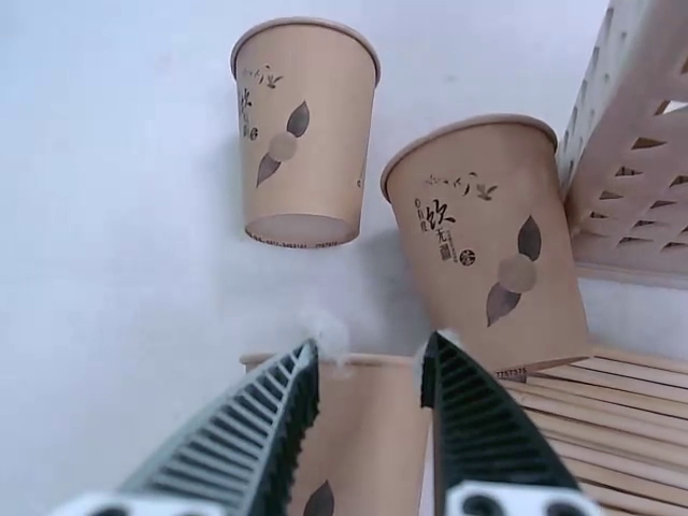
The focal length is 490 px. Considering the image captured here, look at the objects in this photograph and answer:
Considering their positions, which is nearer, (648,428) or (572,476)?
(572,476)

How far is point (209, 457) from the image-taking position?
92mm

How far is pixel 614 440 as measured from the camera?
197 millimetres

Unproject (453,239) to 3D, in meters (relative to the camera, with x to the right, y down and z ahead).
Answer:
(0.042, -0.005, 0.171)

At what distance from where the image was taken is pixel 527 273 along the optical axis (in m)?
0.161

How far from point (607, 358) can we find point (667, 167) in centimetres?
10.1

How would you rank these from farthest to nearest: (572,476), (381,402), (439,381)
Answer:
(381,402) → (439,381) → (572,476)

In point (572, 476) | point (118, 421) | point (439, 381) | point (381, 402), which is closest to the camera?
point (572, 476)

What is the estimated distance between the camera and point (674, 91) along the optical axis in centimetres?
11.0

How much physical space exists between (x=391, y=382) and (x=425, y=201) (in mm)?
65

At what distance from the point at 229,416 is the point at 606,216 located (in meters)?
0.142

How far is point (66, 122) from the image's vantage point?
0.968 ft

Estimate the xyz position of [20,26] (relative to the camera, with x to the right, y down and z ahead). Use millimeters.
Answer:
(-204, -149, 319)

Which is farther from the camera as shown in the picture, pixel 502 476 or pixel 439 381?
pixel 439 381

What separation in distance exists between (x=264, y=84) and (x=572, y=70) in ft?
0.547

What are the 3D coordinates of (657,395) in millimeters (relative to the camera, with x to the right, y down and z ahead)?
(131, 57, 199)

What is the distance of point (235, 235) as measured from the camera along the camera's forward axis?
0.261 metres

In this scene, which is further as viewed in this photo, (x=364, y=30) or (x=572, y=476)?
(x=364, y=30)

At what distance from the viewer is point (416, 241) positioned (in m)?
0.183

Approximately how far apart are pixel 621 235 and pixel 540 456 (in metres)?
0.124

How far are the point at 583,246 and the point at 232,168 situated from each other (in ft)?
0.587

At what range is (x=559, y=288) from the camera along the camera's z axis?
0.531 feet

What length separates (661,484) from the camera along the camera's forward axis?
190mm
